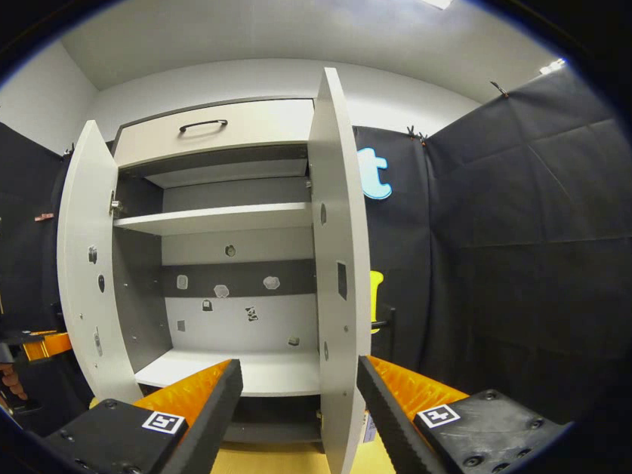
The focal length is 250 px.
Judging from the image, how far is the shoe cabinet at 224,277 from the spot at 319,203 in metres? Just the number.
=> 0.472
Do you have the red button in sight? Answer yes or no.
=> no
